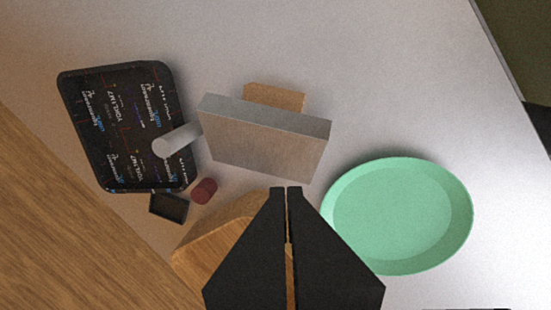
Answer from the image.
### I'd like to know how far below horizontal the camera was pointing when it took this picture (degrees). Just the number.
66

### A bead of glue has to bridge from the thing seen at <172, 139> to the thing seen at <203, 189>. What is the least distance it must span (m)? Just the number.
0.072

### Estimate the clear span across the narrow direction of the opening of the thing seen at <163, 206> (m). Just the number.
0.043

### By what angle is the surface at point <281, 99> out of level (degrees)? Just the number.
0

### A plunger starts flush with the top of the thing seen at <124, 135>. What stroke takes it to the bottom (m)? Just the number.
0.023

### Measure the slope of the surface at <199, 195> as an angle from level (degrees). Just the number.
0

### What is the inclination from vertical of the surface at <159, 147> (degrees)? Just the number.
90

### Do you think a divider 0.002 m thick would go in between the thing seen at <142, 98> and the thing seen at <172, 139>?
Yes.

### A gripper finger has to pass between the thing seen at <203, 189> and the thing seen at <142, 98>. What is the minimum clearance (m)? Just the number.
0.009

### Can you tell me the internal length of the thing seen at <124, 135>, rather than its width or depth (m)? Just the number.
0.183

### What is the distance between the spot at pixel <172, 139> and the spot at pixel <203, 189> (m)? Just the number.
0.104

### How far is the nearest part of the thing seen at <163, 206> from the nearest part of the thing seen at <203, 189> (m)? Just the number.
0.037

